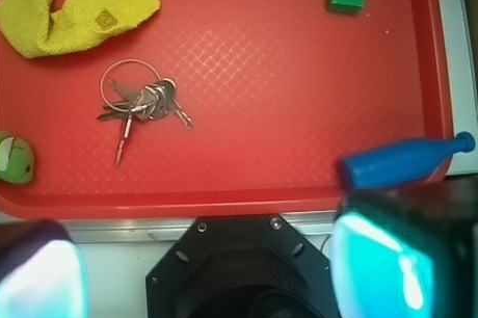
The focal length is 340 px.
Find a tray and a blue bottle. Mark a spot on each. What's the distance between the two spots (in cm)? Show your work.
Tray: pixel (292, 85), depth: about 30.1 cm
Blue bottle: pixel (409, 160), depth: about 26.4 cm
Offset across the image: about 10.5 cm
Depth offset = 30.1 - 26.4 = 3.7 cm
Distance = sqrt(offset across the image^2 + depth offset^2) = sqrt(10.5^2 + 3.7^2) = 11.1 cm
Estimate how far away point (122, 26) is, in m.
0.285
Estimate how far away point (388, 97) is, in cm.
30.1
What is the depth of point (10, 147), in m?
0.266
